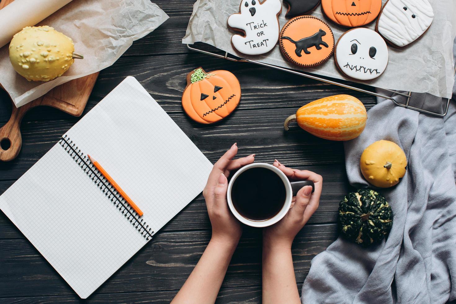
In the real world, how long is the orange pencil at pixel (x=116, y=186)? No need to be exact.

13 centimeters.

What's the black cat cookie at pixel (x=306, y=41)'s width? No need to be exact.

9 centimeters.

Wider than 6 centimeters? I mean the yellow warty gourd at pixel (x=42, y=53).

Yes.

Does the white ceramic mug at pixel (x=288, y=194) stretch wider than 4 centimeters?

Yes.

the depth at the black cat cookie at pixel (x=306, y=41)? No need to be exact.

57 centimeters.

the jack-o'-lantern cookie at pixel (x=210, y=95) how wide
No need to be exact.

9 centimeters.

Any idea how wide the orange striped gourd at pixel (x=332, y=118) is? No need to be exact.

7 centimeters.

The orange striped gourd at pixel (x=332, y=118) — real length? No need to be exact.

12 centimeters.

